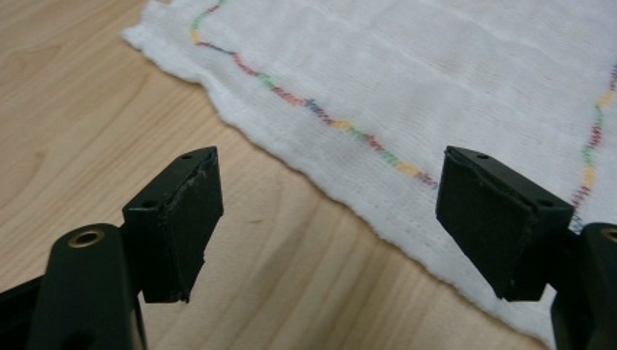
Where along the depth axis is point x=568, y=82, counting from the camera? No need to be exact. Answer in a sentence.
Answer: In camera coordinates, point x=568, y=82 has a depth of 17 cm.
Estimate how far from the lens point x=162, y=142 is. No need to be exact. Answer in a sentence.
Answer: Measured from the camera, point x=162, y=142 is 15 cm away.
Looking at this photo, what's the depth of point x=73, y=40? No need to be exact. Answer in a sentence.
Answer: From the lens, point x=73, y=40 is about 19 cm away.
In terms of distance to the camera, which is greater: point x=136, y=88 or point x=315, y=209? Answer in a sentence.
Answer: Comparing point x=315, y=209 and point x=136, y=88, the more distant object is point x=136, y=88.
